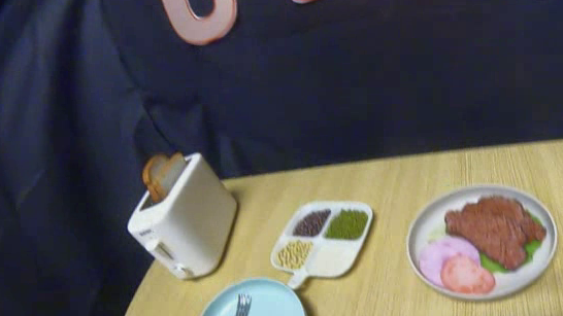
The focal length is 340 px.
**Question:** Please identify which of the spot at (376, 250) and the spot at (521, 246) is nearest the camera.
**Answer:** spot at (521, 246)

**Question:** From this vantage point, how far off is the spot at (334, 200)? (Unit: inches) Number only.
**Answer:** 25.8

**Question:** Is the spot at (325, 106) out past 70 in from the camera?
**Answer:** No

